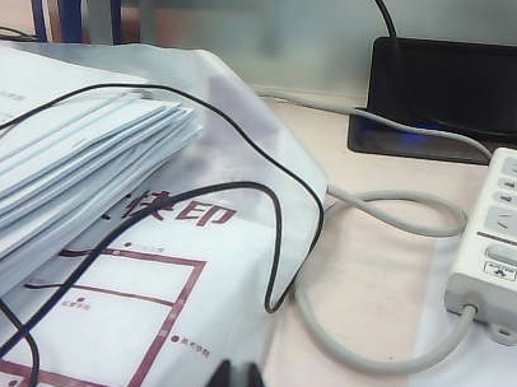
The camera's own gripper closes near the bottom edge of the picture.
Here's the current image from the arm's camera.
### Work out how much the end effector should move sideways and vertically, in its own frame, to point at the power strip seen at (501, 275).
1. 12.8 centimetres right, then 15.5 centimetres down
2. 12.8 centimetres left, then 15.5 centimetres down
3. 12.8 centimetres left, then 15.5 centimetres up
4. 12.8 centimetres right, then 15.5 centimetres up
1

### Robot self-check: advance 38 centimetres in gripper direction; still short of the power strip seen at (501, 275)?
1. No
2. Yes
1

